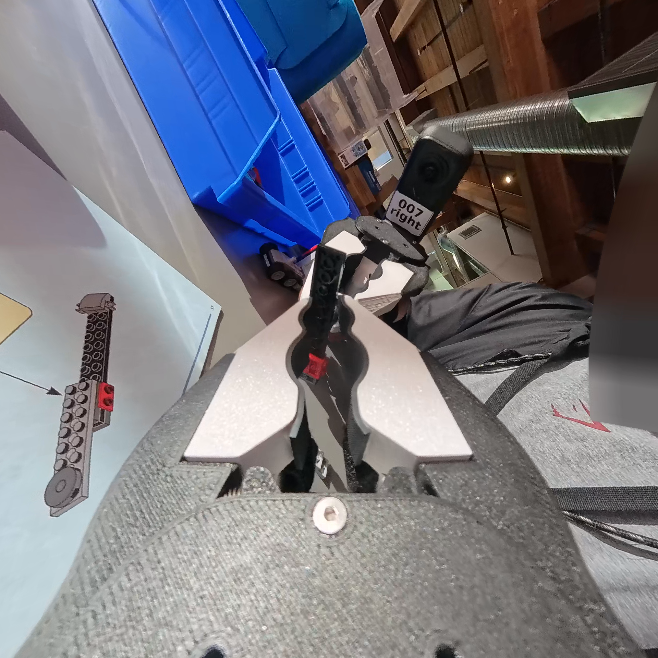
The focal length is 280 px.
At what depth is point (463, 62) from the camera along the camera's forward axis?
4227mm

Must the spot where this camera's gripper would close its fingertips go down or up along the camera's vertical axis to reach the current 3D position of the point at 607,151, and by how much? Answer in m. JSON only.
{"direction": "up", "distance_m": 1.206}

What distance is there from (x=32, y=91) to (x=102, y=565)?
0.231 metres

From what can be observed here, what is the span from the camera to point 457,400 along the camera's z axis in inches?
3.05

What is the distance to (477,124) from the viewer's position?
3332 mm

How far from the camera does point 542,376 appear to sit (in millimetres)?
302

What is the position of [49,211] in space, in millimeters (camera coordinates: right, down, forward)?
(-127, -53, 126)

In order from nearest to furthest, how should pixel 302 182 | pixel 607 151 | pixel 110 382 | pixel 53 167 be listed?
pixel 110 382 < pixel 53 167 < pixel 302 182 < pixel 607 151

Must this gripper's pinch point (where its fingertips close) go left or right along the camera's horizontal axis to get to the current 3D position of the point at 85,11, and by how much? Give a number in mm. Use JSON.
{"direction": "left", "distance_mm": 205}

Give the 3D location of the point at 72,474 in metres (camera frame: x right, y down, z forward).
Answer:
(-0.084, 0.048, 0.090)

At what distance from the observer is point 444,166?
0.694 feet

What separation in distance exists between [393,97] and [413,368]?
75.82 inches

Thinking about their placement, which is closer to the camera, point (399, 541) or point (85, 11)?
point (399, 541)

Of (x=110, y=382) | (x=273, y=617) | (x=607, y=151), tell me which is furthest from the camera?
(x=607, y=151)

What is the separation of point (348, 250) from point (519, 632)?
200 millimetres

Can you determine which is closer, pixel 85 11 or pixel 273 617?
pixel 273 617

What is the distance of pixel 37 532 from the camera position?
0.078m

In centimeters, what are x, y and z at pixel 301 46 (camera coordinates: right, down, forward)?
(-4.7, -48.3, 47.1)

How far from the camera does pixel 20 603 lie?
0.229 feet

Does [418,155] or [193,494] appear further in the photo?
[418,155]

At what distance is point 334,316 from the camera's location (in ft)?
0.484

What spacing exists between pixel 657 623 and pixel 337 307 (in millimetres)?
271

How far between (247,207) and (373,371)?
0.217 meters

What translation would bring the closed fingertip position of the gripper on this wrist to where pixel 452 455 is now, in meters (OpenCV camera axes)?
(0.028, 0.046, -0.088)

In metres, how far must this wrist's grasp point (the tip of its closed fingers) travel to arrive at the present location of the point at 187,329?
0.086

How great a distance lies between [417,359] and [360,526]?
0.181 ft

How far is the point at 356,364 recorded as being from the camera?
110mm
